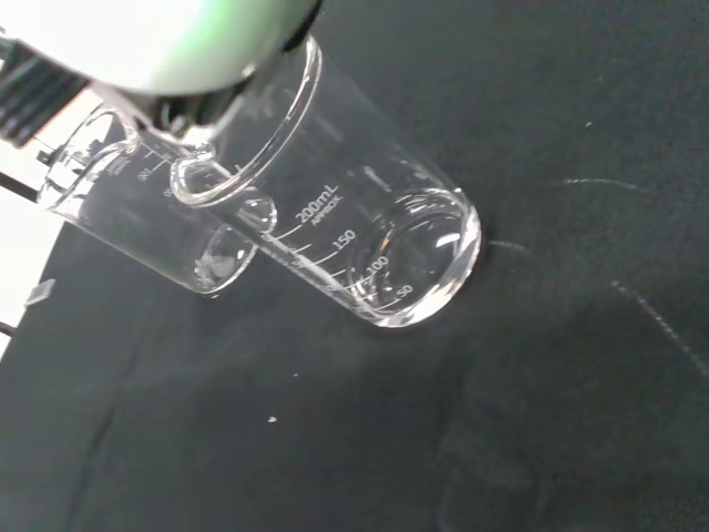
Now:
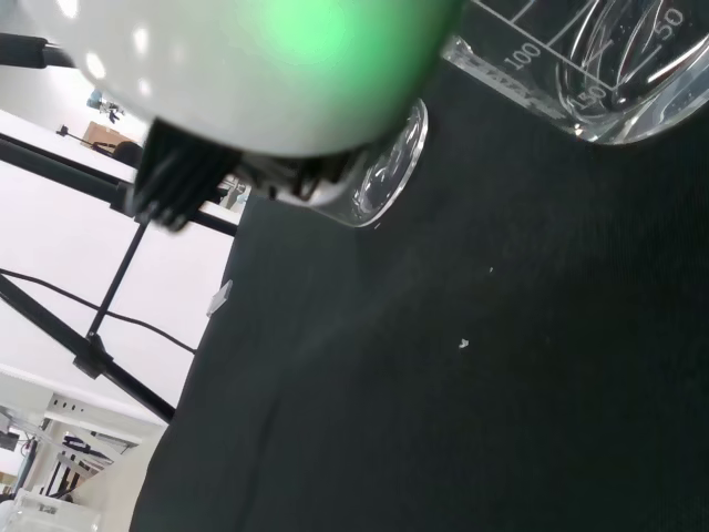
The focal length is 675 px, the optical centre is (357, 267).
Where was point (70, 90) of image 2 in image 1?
out of view
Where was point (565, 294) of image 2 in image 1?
[335, 407]
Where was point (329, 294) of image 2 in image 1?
[166, 338]
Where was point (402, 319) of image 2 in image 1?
[229, 385]
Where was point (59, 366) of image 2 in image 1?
out of view
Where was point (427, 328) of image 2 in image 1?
[247, 398]
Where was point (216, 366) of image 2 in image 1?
[36, 361]
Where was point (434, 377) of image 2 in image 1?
[249, 436]
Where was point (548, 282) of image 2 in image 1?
[327, 396]
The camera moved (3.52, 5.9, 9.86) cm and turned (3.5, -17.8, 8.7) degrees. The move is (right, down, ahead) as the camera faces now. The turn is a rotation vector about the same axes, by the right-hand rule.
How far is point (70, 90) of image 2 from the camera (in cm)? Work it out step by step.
In image 1: out of view, so can't triangulate
Estimated depth: about 507.0 cm
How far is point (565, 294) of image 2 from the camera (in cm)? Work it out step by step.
In image 1: (335, 407)
Lens distortion: small
With the camera's turn undone = (335, 407) rotated by (-3.5, 17.8, -8.7) degrees = (577, 443)
Parallax in y = 443 - 294 = 149 px
Pixels from centre = 443 - 267 = 176 px
Depth = (focal length * move down - pixels from centre * move ahead) / parallax = (675 * 5.9 - 176 * 9.86) / 149 = (3982.5 - 1735.36) / 149 = 2247.14 / 149 = 15.1 cm
